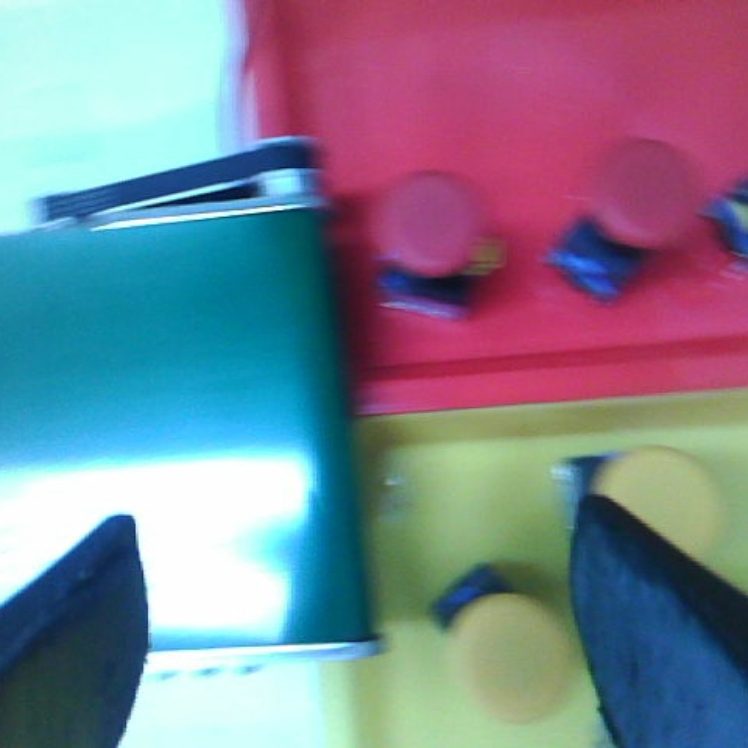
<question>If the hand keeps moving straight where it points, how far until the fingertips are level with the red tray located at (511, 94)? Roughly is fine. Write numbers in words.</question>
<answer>twenty-seven centimetres</answer>
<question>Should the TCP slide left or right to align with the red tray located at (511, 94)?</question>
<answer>right</answer>
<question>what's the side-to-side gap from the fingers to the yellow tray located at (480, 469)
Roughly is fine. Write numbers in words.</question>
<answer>five centimetres to the right</answer>
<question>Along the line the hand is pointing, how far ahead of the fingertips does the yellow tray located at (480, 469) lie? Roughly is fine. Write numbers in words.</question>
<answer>nineteen centimetres</answer>
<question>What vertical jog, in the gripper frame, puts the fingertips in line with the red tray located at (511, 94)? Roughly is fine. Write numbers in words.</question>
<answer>six centimetres up</answer>
